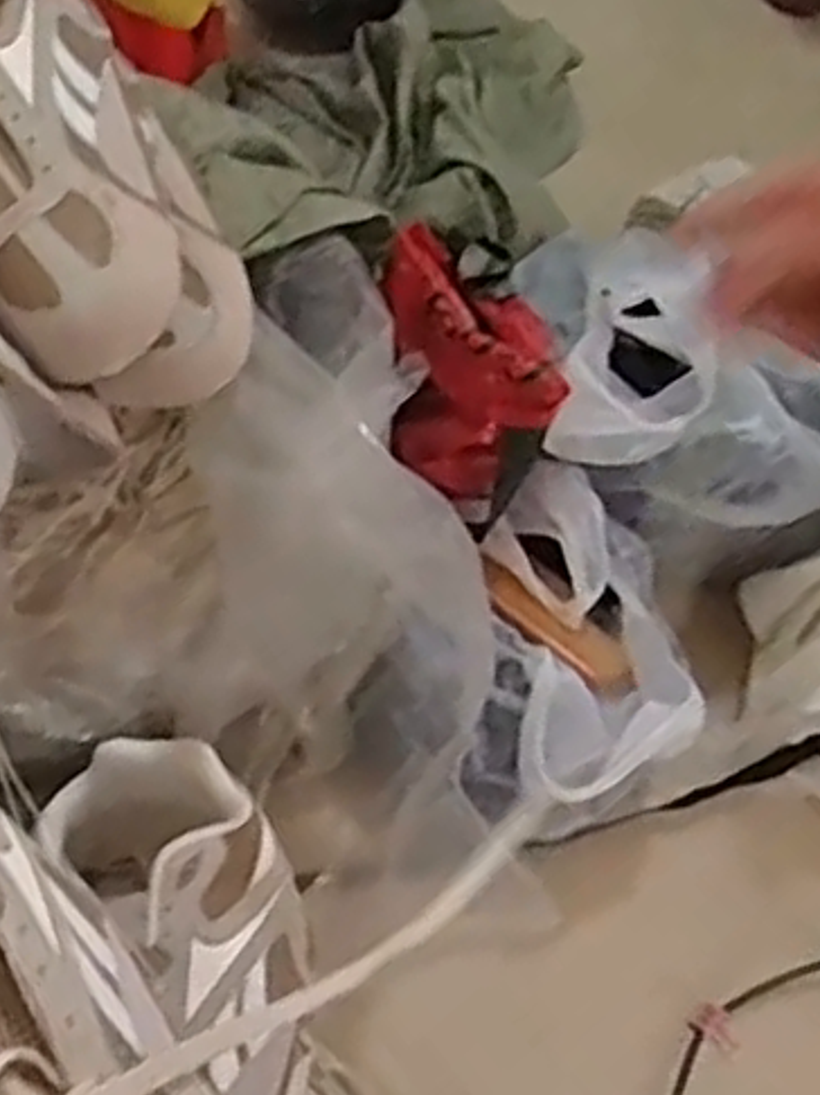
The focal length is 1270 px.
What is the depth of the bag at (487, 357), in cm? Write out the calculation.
Edge pixels: (412, 223), (490, 523)
Physical size ≈ 20.2 cm
Size in pixels = √((490 - 412)² + (523 - 223)²) = 310 px
Distance from the camera = focal length × physical size / size in pixels = 1270 × 20.2 / 310 = 82.8 cm
